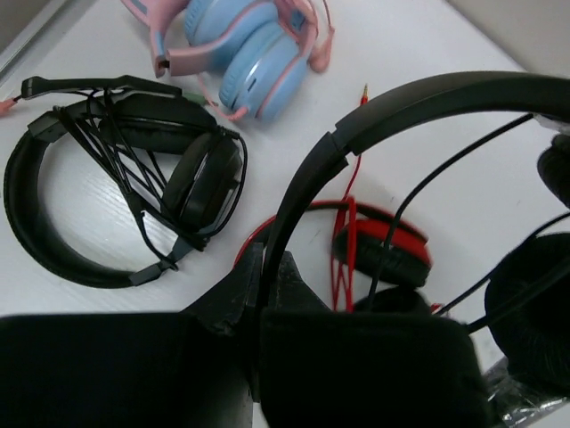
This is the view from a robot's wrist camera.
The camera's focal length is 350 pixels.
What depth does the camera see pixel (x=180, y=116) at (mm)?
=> 270 mm.
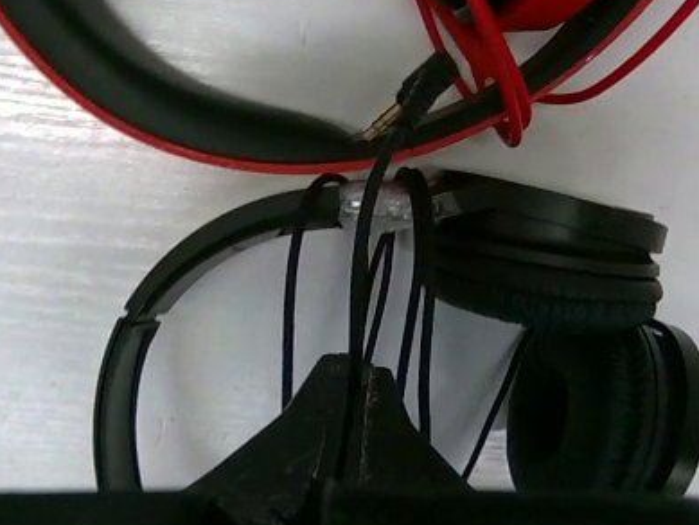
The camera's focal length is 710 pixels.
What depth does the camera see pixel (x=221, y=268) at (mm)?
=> 227 mm.
